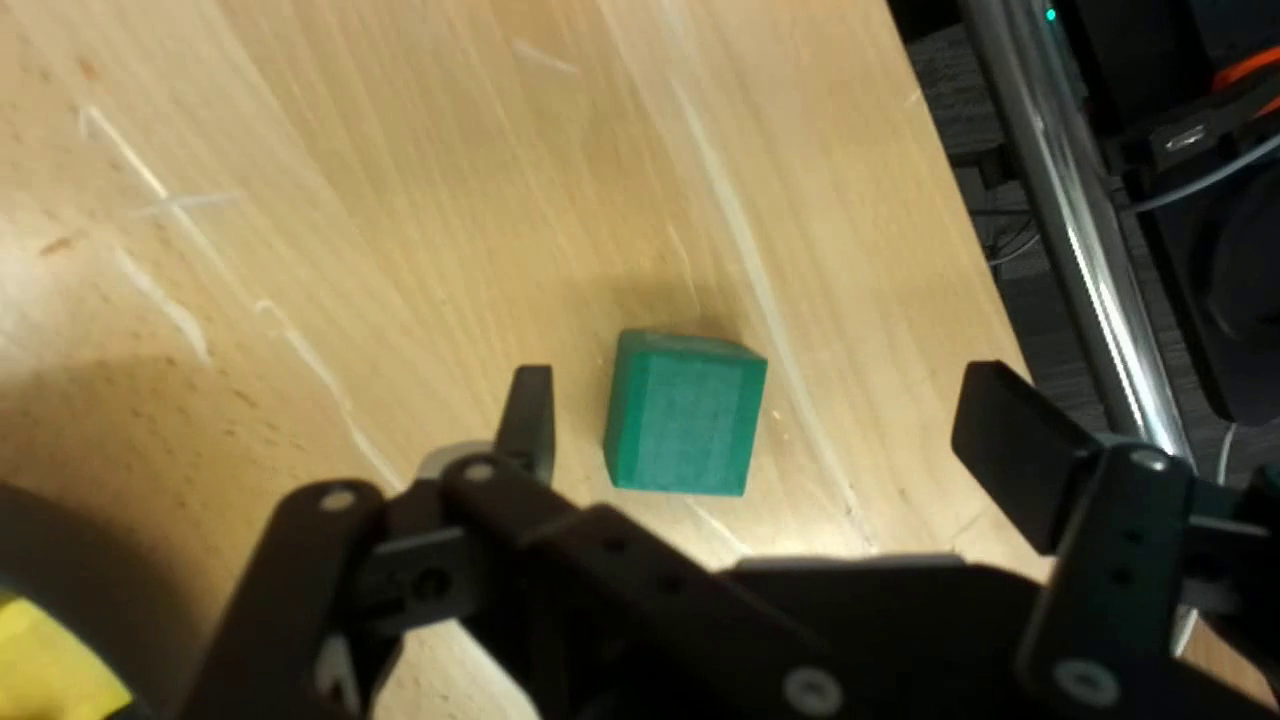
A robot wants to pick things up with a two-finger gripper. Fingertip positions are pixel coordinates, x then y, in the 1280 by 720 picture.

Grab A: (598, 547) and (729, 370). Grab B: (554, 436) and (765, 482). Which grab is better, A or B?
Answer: B

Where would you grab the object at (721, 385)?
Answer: [[574, 392], [770, 412]]

